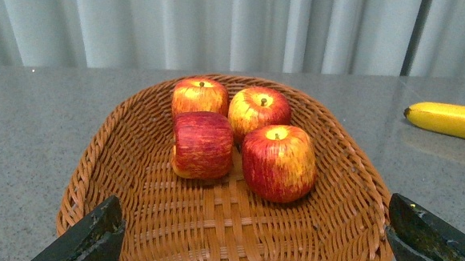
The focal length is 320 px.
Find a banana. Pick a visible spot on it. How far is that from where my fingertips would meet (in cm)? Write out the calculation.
Where the fingertips would meet: at (248, 199), depth ≈ 10.2 cm
Banana: at (446, 118), depth ≈ 42.7 cm
Forward = object depth - fingertip depth = 42.7 - 10.2 = 32.5 cm
Right of the fingertips ≈ 29.6 cm
Down from the fingertips ≈ -3.9 cm
Straight-line distance = √(forward² + right² + down²) = √(32.5² + 29.6² + (-3.9)²) = 44.1 cm
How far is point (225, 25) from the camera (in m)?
0.636
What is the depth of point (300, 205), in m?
0.293
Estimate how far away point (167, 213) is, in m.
0.286
